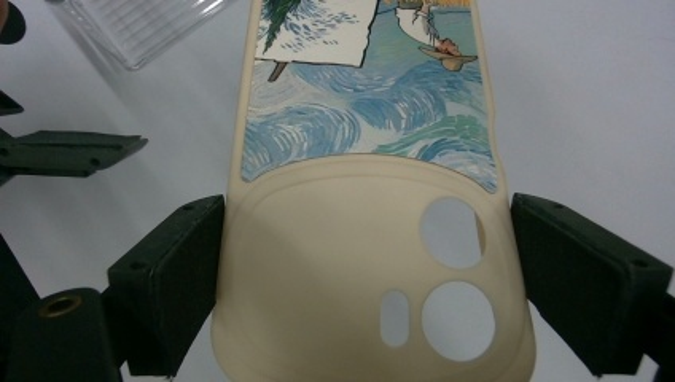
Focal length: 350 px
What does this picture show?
A cream phone case with a painted-style design is held between two dark gripper jaws above a pale surface.

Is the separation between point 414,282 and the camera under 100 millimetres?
yes

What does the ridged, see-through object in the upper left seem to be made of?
It seems to be made of clear plastic.

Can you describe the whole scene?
Two black gripper fingers hold a beige phone case by its sides, with its camera holes toward the bottom of the view and a blue, swirling illustration toward the top. Behind it is a plain, pale grey surface with part of a clear ridged plastic object at the upper left. More dark parts show along the left edge.

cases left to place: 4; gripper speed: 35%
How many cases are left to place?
4 cases

